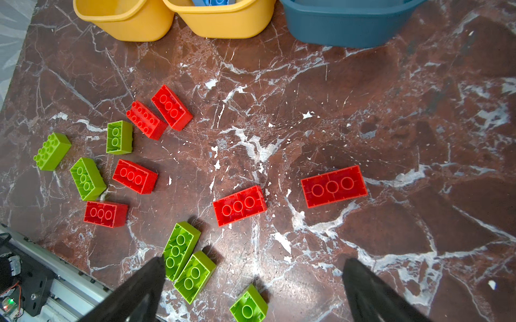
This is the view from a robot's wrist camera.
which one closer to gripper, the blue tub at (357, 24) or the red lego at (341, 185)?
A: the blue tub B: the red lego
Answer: B
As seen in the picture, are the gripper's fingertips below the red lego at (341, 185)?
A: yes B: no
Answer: A
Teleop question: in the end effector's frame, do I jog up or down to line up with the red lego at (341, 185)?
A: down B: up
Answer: A
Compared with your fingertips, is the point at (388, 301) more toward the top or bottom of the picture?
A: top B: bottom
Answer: B
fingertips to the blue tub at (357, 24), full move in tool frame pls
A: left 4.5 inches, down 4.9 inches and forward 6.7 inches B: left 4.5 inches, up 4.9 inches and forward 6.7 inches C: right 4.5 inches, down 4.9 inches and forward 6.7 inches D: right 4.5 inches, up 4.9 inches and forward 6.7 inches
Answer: D
